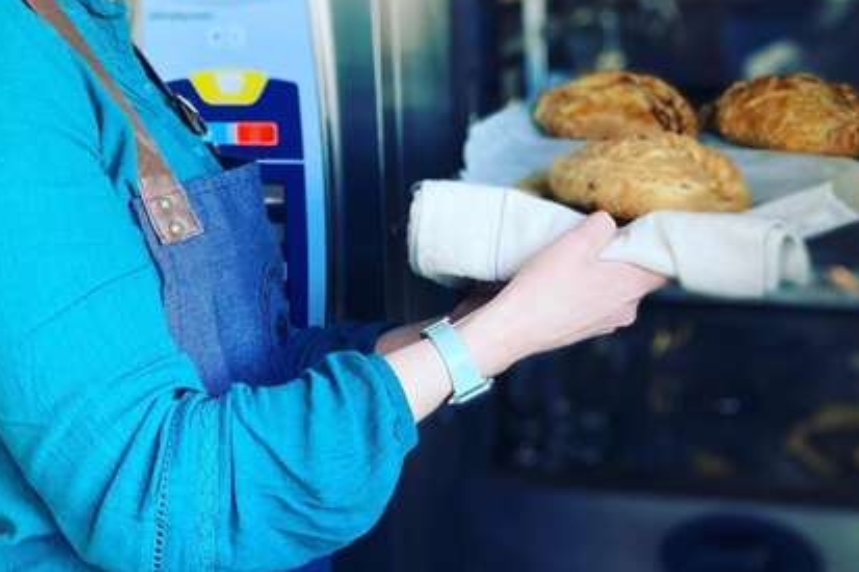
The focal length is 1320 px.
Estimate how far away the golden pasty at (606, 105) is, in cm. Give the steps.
Opposite edges: (533, 114), (692, 104)
Physical span: about 13.6 cm
Span in the image = sqrt((692 - 533)^2 + (114 - 104)^2) = 159 px
Depth = focal length * physical span / span in the image = 1320 * 13.6 / 159 = 112.9 cm
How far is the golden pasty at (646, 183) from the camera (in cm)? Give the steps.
Opposite edges: (545, 185), (739, 169)
Physical span: about 14.1 cm
Span in the image = sqrt((739 - 545)^2 + (185 - 169)^2) = 195 px
Depth = focal length * physical span / span in the image = 1320 * 14.1 / 195 = 95.4 cm
